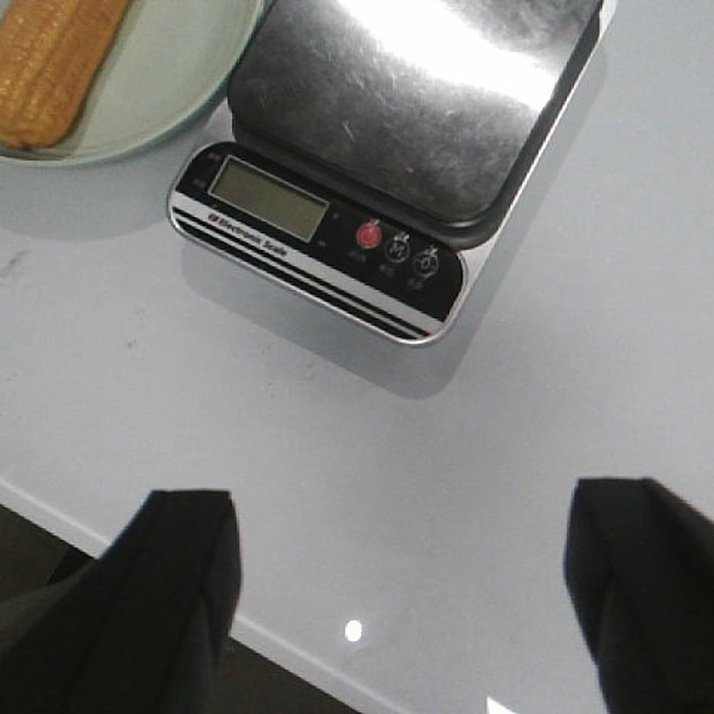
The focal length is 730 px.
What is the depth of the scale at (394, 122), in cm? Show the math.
Real span ≈ 14.1 cm
Edge pixels: (250, 42), (524, 183)
Span in the image = √((524 - 250)² + (183 - 42)²) = 308 px
Depth = focal length · real span / span in the image = 730 · 14.1 / 308 = 33.4 cm
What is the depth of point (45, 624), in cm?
8.4
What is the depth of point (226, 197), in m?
0.341
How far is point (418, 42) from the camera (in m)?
0.333
